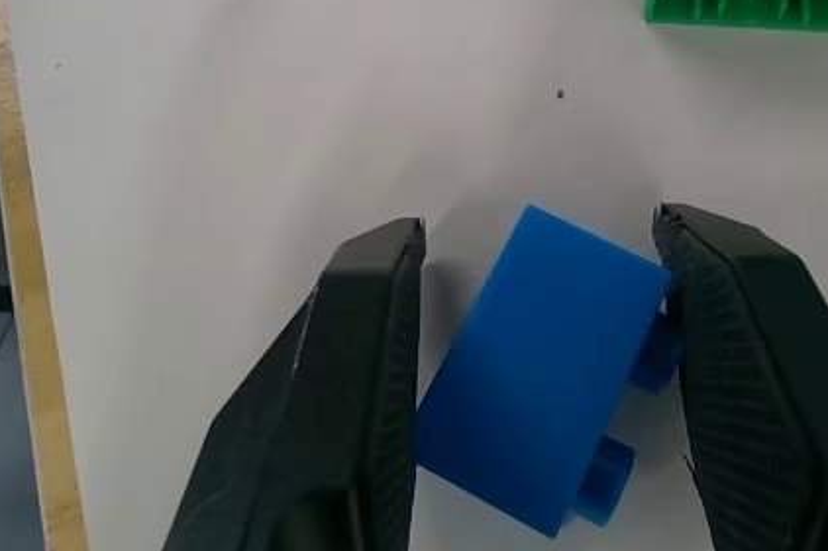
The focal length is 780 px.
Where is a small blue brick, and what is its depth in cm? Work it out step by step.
Pixel: (517, 410)
Edges: (493, 505), (621, 249)
Apparent size = sqrt((621 - 493)**2 + (505 - 249)**2) = 286 px
True size ~ 3.2 cm
Distance from the camera = focal length * true size / apparent size = 780 * 3.2 / 286 = 8.7 cm
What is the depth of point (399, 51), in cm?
12.5
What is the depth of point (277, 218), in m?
0.115
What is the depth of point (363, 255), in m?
0.086
